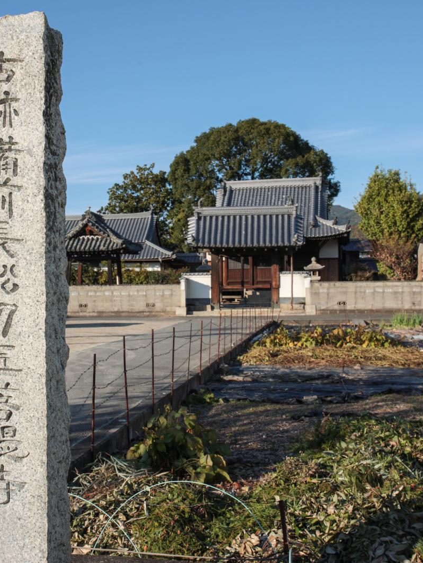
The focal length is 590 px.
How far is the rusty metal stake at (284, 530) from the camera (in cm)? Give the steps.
Opposite edges: (281, 500), (286, 554)
Actual span ≈ 26.8 cm
Apparent span = √((286 − 281)² + (554 − 500)²) = 54 px
Distance = focal length × actual span ÷ apparent span = 590 × 26.8 ÷ 54 = 292.8 cm
